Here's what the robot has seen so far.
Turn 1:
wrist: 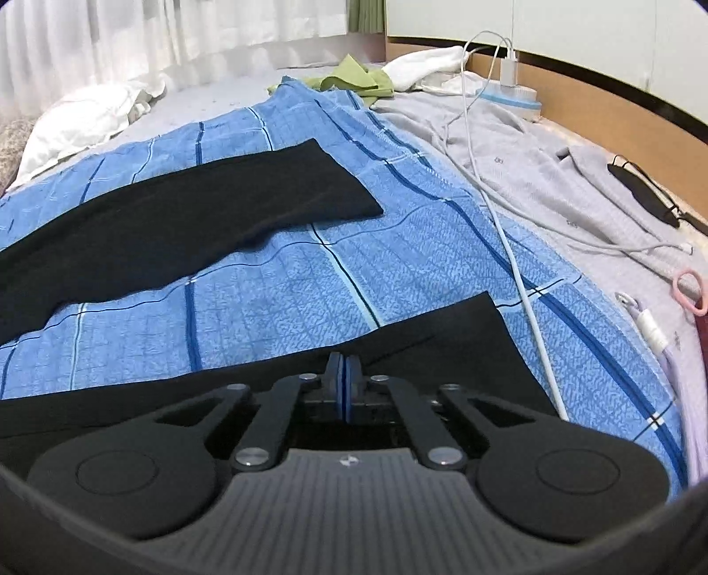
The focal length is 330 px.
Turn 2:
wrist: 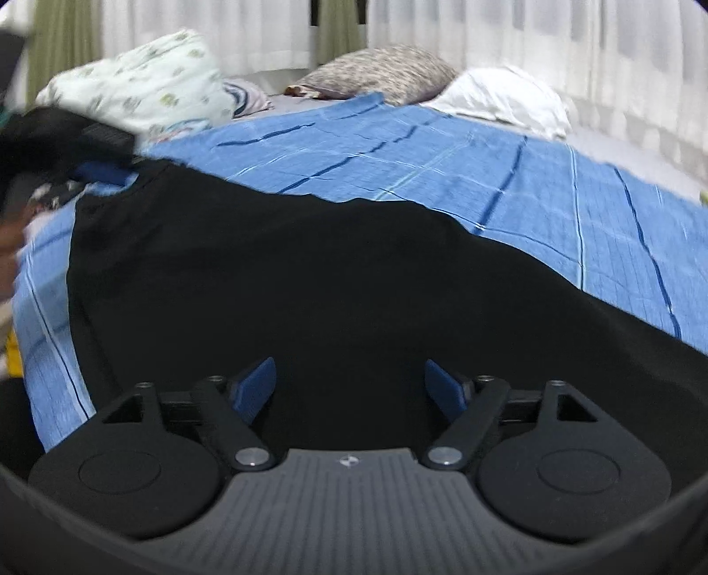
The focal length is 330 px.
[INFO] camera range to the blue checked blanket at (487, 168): 43.3 centimetres.
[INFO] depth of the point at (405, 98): 100.2 centimetres.
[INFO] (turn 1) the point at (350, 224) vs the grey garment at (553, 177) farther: The grey garment at (553, 177).
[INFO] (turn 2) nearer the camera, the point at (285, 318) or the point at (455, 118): The point at (285, 318).
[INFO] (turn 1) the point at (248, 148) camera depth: 40.4 centimetres.
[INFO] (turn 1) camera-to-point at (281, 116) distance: 44.6 centimetres.
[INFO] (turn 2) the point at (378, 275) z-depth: 21.1 centimetres.
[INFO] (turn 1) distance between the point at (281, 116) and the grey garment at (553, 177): 38.0 centimetres.
